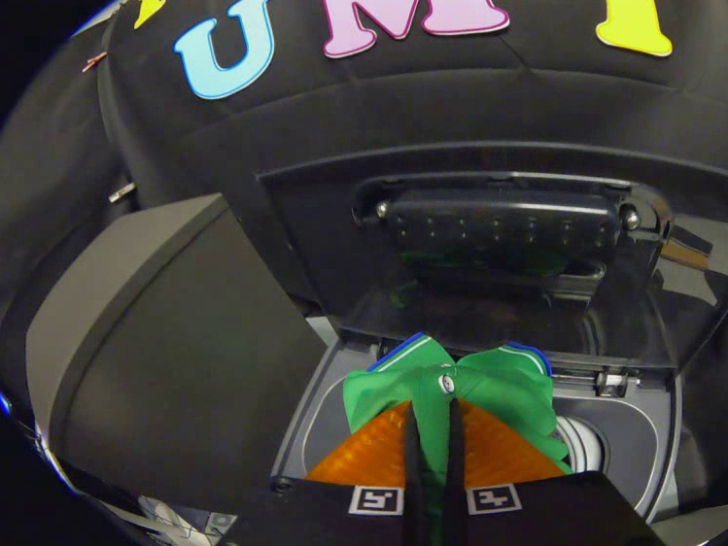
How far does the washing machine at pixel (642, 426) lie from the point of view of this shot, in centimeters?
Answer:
16.5
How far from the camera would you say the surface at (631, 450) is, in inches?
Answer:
6.7
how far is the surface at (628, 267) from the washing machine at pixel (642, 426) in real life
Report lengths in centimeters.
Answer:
18.3
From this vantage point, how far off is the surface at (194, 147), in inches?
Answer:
29.4
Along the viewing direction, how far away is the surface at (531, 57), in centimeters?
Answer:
36.8
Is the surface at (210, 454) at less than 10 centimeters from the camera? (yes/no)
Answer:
No
